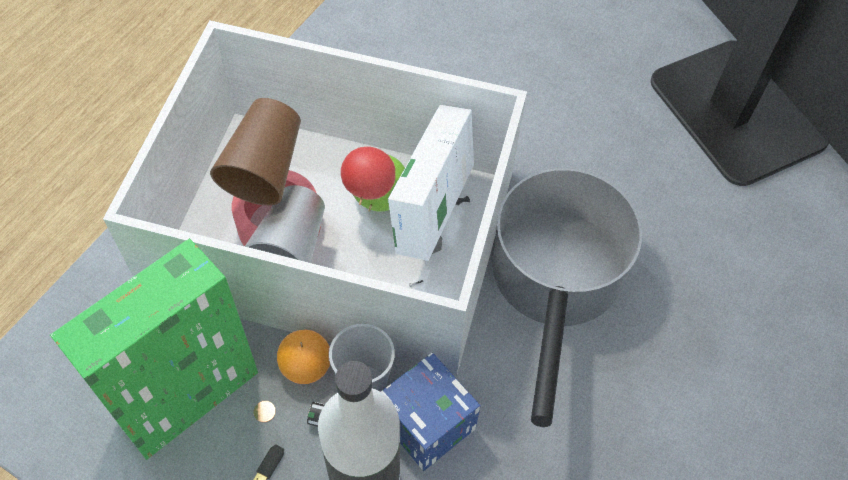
In terms of distance from the camera, by what margin does the box seen at x=432, y=410 exceed the bottle seen at x=359, y=429 in cm? Leave out the unit.
17.1

What distance is the spot at x=170, y=99 from the camera at in cm? Leave out the unit.
107.2

How far back from the lens is the spot at x=344, y=162 in cm? Leave out the unit.
109.1

If you measured straight from the bottle seen at x=359, y=429 to the box seen at x=432, y=410 with a ruler, what would you get in cm? Leave out the unit.
18.3

In this image, which is closer: the spot at x=379, y=378 or the spot at x=77, y=365?
spot at x=77, y=365

Not the pixel distance, the real one: how far is the spot at x=379, y=378 from the spot at x=285, y=312 in cm? Leave out the unit.
15.2

How far is the spot at x=578, y=160 from me, looking through this camera in cm? Leave out the unit.
125.0

